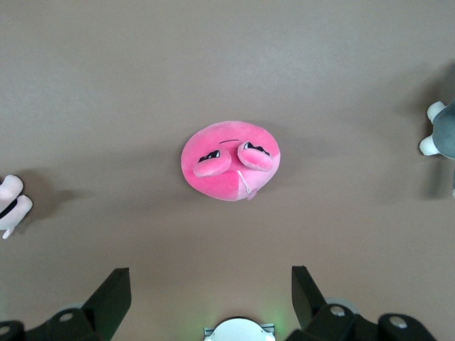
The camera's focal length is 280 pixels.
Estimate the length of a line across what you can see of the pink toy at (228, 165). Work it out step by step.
Actual span ~ 14.8 cm
Edge pixels: (220, 199), (239, 121)
Apparent span = sqrt((239 - 220)**2 + (199 - 121)**2) = 80 px
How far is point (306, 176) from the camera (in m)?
0.61
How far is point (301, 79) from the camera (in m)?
0.56
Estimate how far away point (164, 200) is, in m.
0.63
